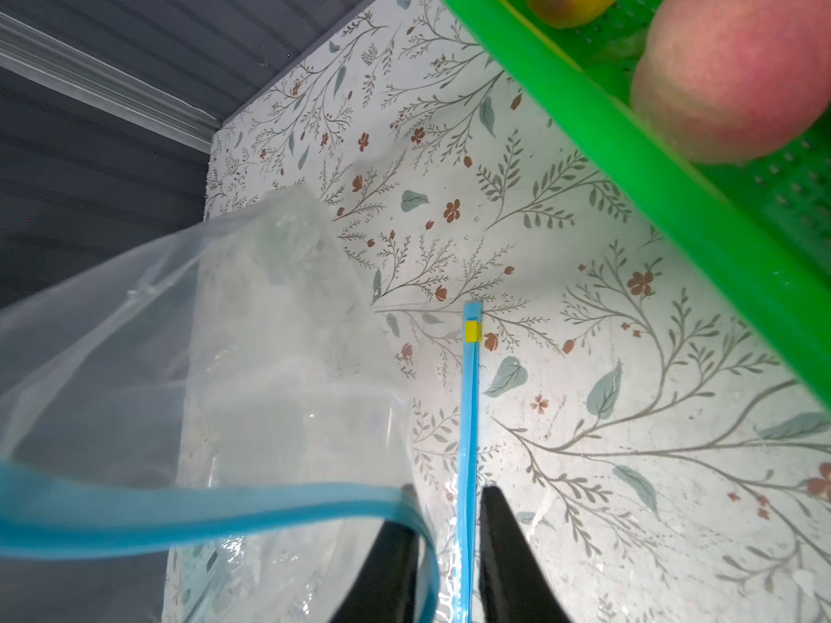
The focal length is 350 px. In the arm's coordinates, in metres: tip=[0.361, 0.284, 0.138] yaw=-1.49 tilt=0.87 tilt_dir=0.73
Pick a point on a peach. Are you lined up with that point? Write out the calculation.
Peach: at (740, 72)
Going straight down, the gripper lands at: (586, 440)
Offset right in the picture ≈ 0.079 m
Offset up in the picture ≈ 0.130 m
Picture right, in the arm's axes = (cos(yaw), sin(yaw)) = (cos(-1.49), sin(-1.49)) = (0.081, -0.997)
Picture up, in the arm's axes = (-sin(yaw), cos(yaw)) = (0.997, 0.081)
Move = offset right × picture right + offset up × picture up = 0.079 × (0.081, -0.997) + 0.130 × (0.997, 0.081) = (0.136, -0.068) m
New position = tip + move = (0.361, 0.284) + (0.136, -0.068) = (0.497, 0.216) m
Length of the move = √(0.136² + (-0.068)²) = 0.152 m
Lined up (within 0.02 m)? 0.152 ≥ 0.02, so no
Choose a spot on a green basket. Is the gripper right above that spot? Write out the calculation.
Green basket: at (803, 232)
Going straight down, the gripper lands at: (586, 440)
Offset right in the picture ≈ 0.099 m
Offset up in the picture ≈ 0.091 m
Picture right, in the arm's axes = (cos(yaw), sin(yaw)) = (cos(-1.49), sin(-1.49)) = (0.081, -0.997)
Picture up, in the arm's axes = (-sin(yaw), cos(yaw)) = (0.997, 0.081)
Move = offset right × picture right + offset up × picture up = 0.099 × (0.081, -0.997) + 0.091 × (0.997, 0.081) = (0.099, -0.091) m
New position = tip + move = (0.361, 0.284) + (0.099, -0.091) = (0.460, 0.193) m
Length of the move = √(0.099² + (-0.091)²) = 0.134 m
Lined up (within 0.02 m)? 0.134 ≥ 0.02, so no
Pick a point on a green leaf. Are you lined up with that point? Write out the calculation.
Green leaf: at (512, 375)
Going straight down, the gripper lands at: (586, 440)
Offset right in the picture ≈ -0.044 m
Offset up in the picture ≈ 0.035 m
Picture right, in the arm's axes = (cos(yaw), sin(yaw)) = (cos(-1.49), sin(-1.49)) = (0.081, -0.997)
Picture up, in the arm's axes = (-sin(yaw), cos(yaw)) = (0.997, 0.081)
Move = offset right × picture right + offset up × picture up = -0.044 × (0.081, -0.997) + 0.035 × (0.997, 0.081) = (0.031, 0.047) m
New position = tip + move = (0.361, 0.284) + (0.031, 0.047) = (0.392, 0.331) m
Length of the move = √(0.031² + 0.047²) = 0.056 m
Lined up (within 0.02 m)? 0.056 ≥ 0.02, so no
